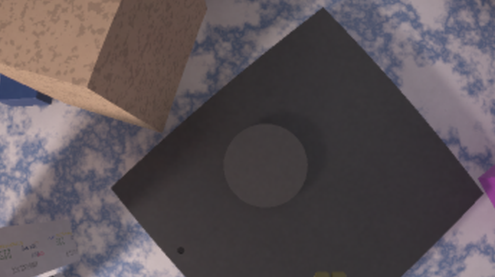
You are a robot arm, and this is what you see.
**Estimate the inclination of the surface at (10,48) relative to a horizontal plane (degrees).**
0

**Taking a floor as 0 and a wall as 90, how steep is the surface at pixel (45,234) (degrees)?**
90

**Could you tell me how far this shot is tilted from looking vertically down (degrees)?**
8

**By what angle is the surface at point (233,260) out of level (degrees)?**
0

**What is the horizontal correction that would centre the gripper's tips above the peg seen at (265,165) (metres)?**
0.052

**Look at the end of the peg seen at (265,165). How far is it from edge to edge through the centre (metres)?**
0.054

